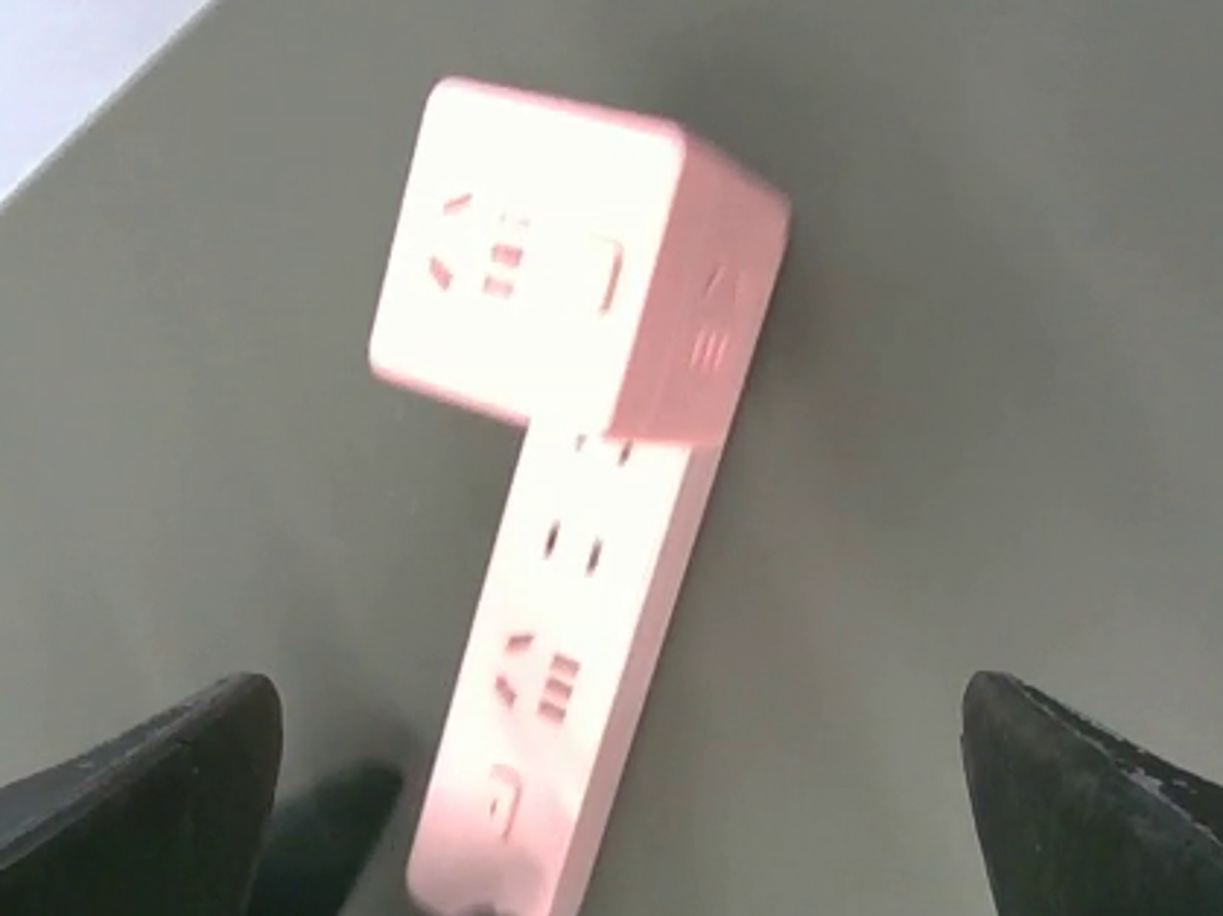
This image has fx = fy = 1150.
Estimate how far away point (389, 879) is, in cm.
34.5
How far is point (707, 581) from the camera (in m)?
0.300
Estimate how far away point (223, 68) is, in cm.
35.7
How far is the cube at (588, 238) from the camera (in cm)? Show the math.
Actual size ≈ 5.9 cm
Edge pixels: (546, 421), (619, 111)
Apparent size = √((619 − 546)² + (421 − 111)²) = 318 px
Depth = focal length × actual size / apparent size = 1150 × 5.9 / 318 = 21.3 cm
